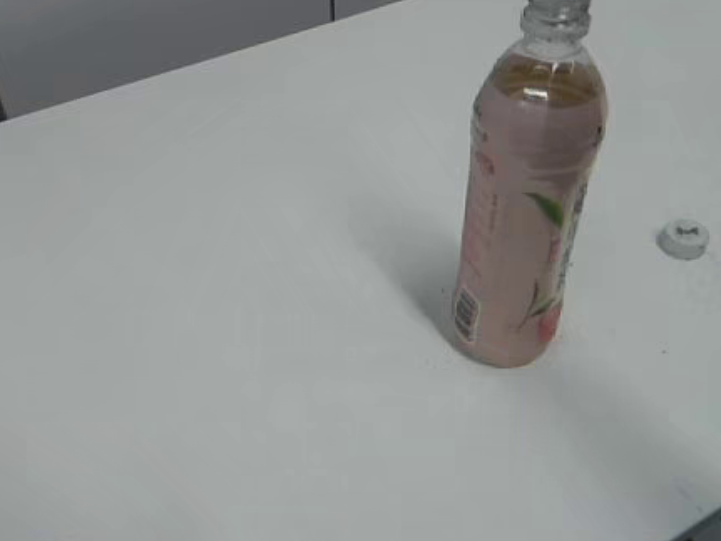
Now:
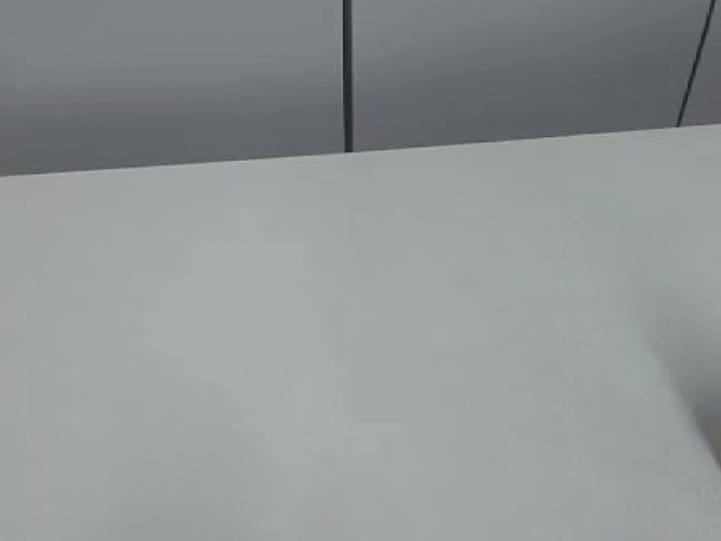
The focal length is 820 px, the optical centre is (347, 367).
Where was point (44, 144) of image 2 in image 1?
out of view
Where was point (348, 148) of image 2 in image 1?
[0, 115]
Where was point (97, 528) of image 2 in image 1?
out of view
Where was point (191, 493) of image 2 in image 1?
out of view
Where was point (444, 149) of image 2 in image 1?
[102, 95]
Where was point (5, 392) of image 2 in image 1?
out of view
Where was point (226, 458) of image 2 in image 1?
out of view
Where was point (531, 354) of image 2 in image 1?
[251, 285]
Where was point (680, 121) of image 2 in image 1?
[328, 17]
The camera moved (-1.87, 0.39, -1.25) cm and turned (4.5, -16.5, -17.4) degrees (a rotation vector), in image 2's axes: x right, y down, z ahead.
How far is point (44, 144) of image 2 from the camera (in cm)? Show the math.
In image 1: out of view, so can't triangulate
Depth ≈ 77.3 cm
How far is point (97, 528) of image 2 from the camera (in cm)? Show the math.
In image 1: out of view, so can't triangulate
Depth ≈ 42.8 cm
